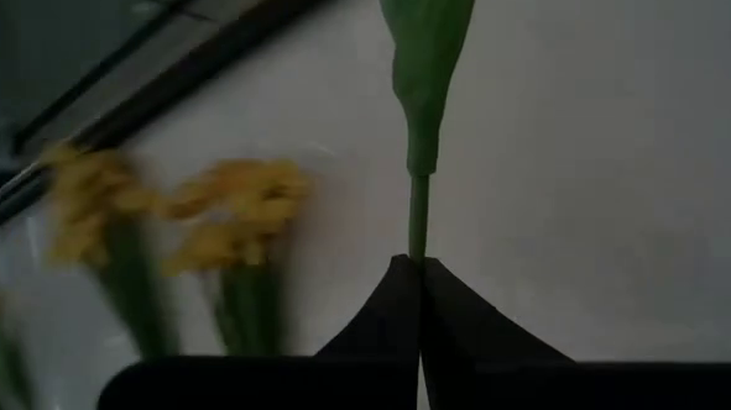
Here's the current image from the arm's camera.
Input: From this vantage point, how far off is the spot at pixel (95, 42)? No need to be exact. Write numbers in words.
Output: One hundred ninety-three centimetres.
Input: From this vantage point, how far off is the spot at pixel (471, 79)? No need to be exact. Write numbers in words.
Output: Twenty-two centimetres.
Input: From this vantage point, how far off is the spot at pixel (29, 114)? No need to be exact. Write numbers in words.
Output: Two hundred twenty centimetres.
